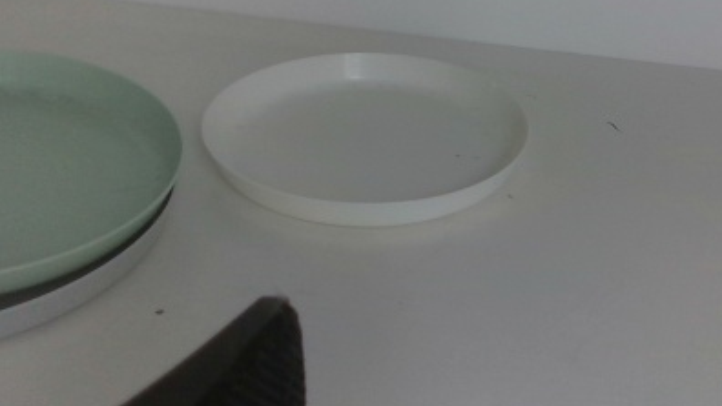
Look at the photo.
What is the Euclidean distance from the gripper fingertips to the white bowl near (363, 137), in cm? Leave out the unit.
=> 38.6
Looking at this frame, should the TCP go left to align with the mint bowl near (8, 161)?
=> Yes.
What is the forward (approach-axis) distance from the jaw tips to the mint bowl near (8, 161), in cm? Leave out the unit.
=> 30.7
